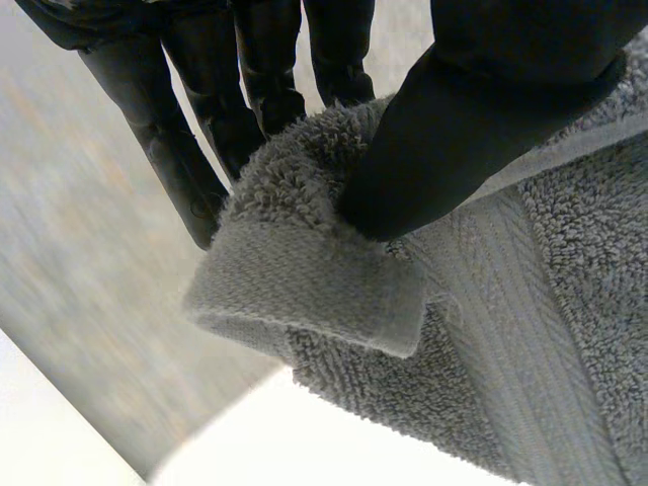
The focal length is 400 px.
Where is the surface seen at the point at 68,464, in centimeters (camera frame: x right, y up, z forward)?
(-35.9, -30.5, 55.2)

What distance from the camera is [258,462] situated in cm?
54.0

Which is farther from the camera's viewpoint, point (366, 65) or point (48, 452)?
point (366, 65)

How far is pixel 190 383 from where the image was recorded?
2.277ft

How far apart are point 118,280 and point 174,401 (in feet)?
0.755

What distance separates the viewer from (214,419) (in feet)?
2.322

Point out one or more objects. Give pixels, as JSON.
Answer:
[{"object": "towel", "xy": [304, 284]}]

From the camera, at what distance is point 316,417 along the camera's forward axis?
556 mm

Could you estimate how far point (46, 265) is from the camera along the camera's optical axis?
611 mm

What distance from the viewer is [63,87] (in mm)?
601

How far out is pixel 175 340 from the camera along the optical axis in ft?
2.234

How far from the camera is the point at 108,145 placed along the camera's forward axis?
0.627 m

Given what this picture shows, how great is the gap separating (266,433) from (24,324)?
16.12 inches

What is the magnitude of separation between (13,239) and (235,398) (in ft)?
1.441

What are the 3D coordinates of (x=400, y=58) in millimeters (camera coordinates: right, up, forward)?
(149, 373, 783)

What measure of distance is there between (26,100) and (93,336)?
1.228 feet
